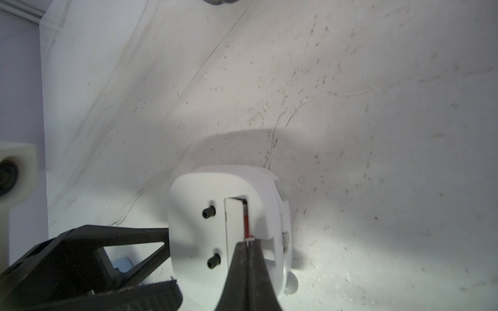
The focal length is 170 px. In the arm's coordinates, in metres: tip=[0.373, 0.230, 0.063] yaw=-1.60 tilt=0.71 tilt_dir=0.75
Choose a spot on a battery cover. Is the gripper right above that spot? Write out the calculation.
Battery cover: pixel (234, 221)
Where the gripper would land: (277, 223)
Offset right in the image ≈ -0.012 m
Offset up in the image ≈ 0.012 m
Image right, in the arm's axes = (cos(yaw), sin(yaw)) = (cos(-1.60), sin(-1.60)) = (-0.029, -1.000)
Image up, in the arm's axes = (-sin(yaw), cos(yaw)) = (1.000, -0.029)
Move = offset right × image right + offset up × image up = -0.012 × (-0.029, -1.000) + 0.012 × (1.000, -0.029) = (0.012, 0.012) m
Target = tip + move = (0.373, 0.230) + (0.012, 0.012) = (0.385, 0.242) m
Distance to move = √(0.012² + 0.012²) = 0.017 m
Lined up (within 0.02 m)? 0.017 < 0.02, so yes
